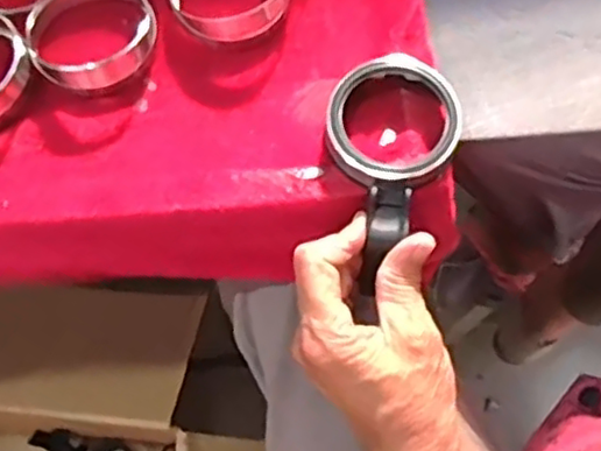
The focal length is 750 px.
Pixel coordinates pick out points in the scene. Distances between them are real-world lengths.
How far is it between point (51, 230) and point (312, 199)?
14.4 centimetres

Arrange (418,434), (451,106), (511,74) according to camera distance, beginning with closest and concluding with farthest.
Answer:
(418,434)
(451,106)
(511,74)

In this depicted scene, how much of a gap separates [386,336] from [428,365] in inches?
0.98

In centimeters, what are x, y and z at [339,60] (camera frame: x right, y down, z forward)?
(2.2, -9.5, 42.5)

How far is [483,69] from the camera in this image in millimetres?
443

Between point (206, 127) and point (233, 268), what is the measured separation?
8.9 cm

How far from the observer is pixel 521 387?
1083 millimetres

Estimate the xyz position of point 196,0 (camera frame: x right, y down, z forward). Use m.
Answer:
(-0.061, -0.133, 0.437)

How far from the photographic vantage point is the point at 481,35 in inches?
17.74

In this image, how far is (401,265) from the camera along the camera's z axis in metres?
0.385

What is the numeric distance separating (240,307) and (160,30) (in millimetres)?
185

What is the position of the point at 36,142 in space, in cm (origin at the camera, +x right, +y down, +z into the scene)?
(-14.6, -4.6, 41.0)

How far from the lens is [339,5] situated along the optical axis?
440mm

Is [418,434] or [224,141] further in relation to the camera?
[224,141]

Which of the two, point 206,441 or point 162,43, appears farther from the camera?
point 206,441

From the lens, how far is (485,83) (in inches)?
17.32

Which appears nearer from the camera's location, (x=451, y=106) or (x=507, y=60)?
(x=451, y=106)

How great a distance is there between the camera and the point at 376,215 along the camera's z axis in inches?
15.51

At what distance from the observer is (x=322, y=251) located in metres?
0.374

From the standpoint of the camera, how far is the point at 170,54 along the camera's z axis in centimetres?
43.1

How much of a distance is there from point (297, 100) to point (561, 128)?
0.502 ft

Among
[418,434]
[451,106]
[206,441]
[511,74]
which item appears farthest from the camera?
[206,441]

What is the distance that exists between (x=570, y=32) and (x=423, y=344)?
21.8 cm
